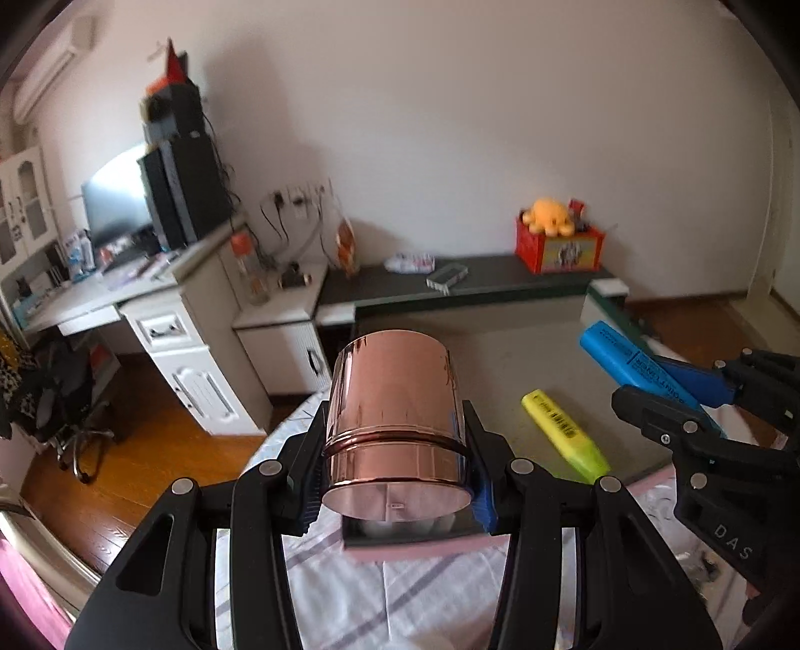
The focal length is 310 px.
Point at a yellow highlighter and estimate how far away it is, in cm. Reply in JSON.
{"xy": [565, 434], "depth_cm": 20.2}
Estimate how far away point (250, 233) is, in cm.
110.8
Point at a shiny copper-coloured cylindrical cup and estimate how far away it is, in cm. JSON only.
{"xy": [395, 452], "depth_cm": 7.1}
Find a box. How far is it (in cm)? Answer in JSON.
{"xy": [543, 253], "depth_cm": 100.0}
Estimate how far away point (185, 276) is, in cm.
71.7
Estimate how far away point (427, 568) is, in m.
0.156
